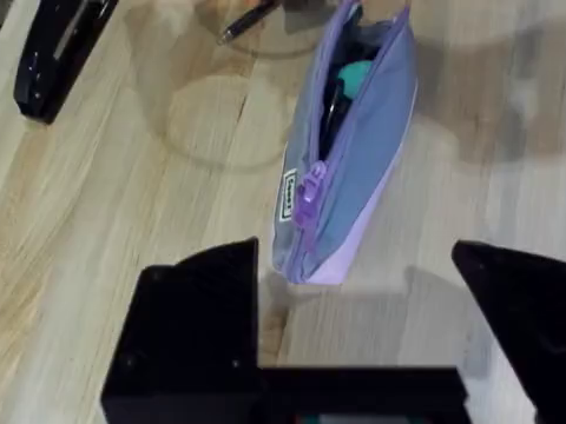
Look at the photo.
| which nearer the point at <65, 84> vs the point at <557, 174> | point at <557, 174> |
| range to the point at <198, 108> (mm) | 422 |
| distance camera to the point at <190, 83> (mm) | 432 |
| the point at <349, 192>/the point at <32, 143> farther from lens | point at <32, 143> |
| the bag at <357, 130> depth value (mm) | 317 |
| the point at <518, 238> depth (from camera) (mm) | 352 |
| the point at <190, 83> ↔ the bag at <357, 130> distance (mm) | 200 |
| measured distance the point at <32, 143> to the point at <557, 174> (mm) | 494 |
